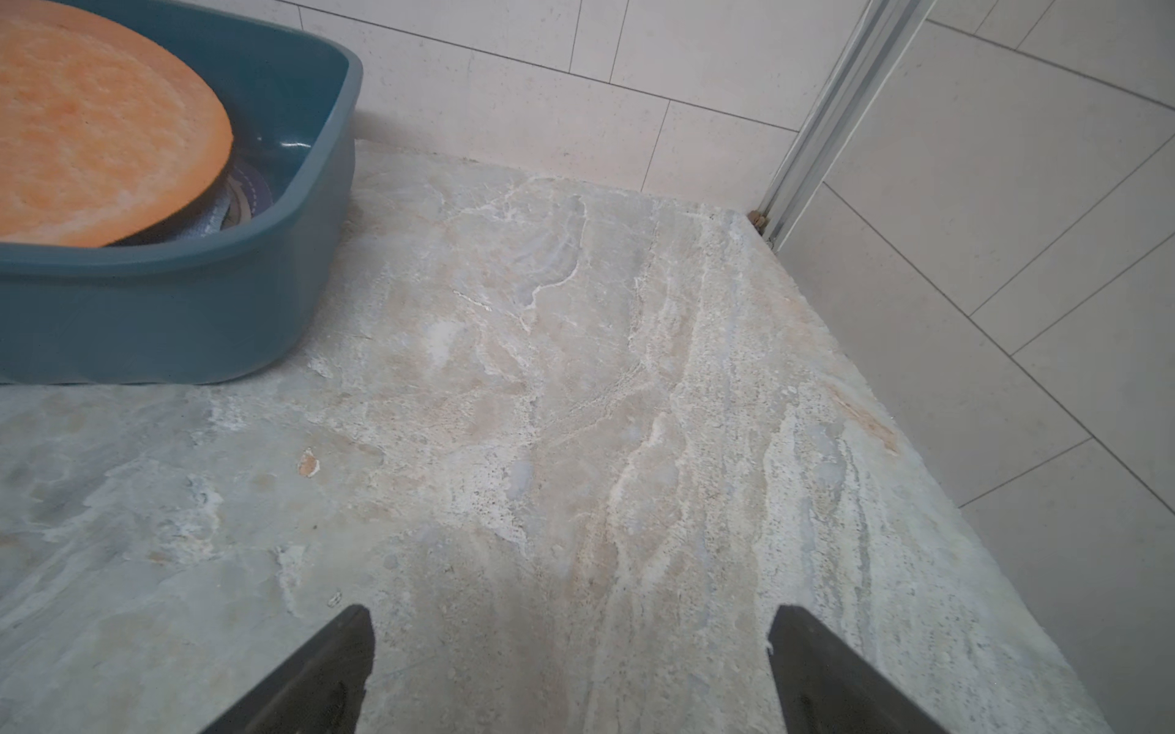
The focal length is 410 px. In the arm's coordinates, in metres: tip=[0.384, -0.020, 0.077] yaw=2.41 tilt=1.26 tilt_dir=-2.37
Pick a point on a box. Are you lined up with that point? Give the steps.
Box: at (164, 318)
Spot straight below the gripper: (535, 687)
Error right in the picture ≈ -0.145 m
Error up in the picture ≈ 0.087 m
Picture right, in the arm's axes = (cos(yaw), sin(yaw)) = (cos(2.41), sin(2.41)) = (-0.744, 0.668)
Picture up, in the arm's axes = (-sin(yaw), cos(yaw)) = (-0.668, -0.744)
Move = error right × picture right + error up × picture up = -0.145 × (-0.744, 0.668) + 0.087 × (-0.668, -0.744) = (0.050, -0.162) m
New position = tip + move = (0.384, -0.020) + (0.050, -0.162) = (0.434, -0.182) m
Distance to move = √(0.050² + (-0.162)²) = 0.170 m
Lined up (within 0.02 m)? 0.170 ≥ 0.02, so no
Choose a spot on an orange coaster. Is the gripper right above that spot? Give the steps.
Orange coaster: at (95, 127)
Spot straight below the gripper: (535, 687)
Error right in the picture ≈ -0.213 m
Error up in the picture ≈ 0.167 m
Picture right, in the arm's axes = (cos(yaw), sin(yaw)) = (cos(2.41), sin(2.41)) = (-0.744, 0.668)
Picture up, in the arm's axes = (-sin(yaw), cos(yaw)) = (-0.668, -0.744)
Move = error right × picture right + error up × picture up = -0.213 × (-0.744, 0.668) + 0.167 × (-0.668, -0.744) = (0.047, -0.267) m
New position = tip + move = (0.384, -0.020) + (0.047, -0.267) = (0.431, -0.287) m
Distance to move = √(0.047² + (-0.267)²) = 0.271 m
Lined up (within 0.02 m)? 0.271 ≥ 0.02, so no
